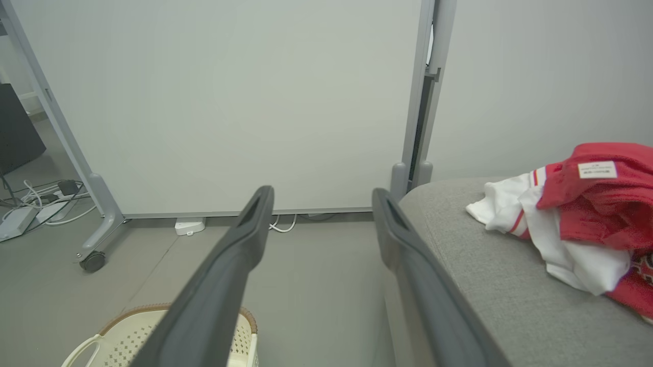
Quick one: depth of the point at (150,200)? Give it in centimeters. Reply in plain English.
The depth is 81.3 cm.

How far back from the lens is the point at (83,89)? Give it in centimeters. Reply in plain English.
62.6 cm or so.

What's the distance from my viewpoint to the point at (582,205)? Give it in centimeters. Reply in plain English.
The camera is 23.5 cm from the point at (582,205).

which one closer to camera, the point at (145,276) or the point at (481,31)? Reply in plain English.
That's the point at (481,31).

